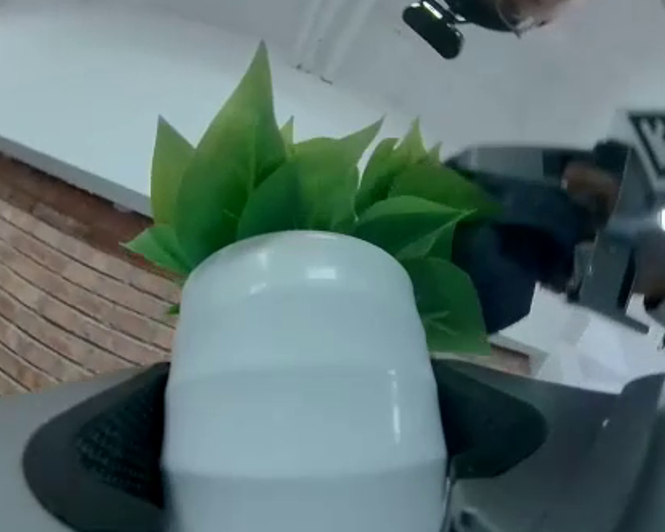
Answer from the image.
i need the depth for the pot @ column 308, row 390
Measure in cm. 5.8 cm.
Say the depth of pixel column 425, row 95. Measure in cm. 153.3 cm.
Range to pixel column 85, row 346? Measure in cm. 37.8 cm.
Nearer to camera: pixel column 111, row 257, or pixel column 340, row 130? Pixel column 111, row 257.
If you stretched a string from pixel column 423, row 72 straight to the pot @ column 308, row 390, how long would it be? Measure in cm. 205.3 cm.
